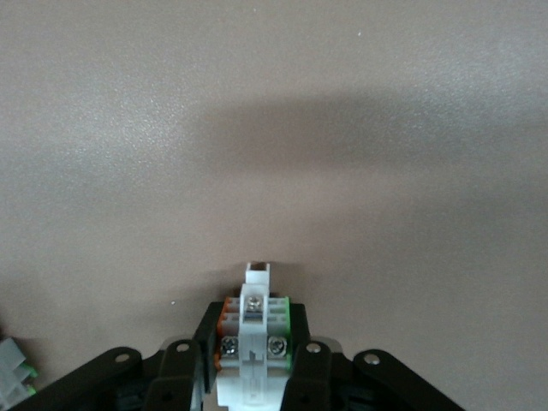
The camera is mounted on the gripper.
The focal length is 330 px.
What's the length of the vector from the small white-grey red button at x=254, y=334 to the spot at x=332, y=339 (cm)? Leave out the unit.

4.8

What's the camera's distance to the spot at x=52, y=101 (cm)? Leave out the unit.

14.0

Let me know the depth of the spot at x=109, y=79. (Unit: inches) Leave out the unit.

5.5

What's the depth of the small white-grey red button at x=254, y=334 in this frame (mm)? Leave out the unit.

128

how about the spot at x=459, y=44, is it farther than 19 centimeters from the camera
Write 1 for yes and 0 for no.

0

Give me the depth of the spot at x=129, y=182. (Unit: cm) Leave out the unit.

14.9

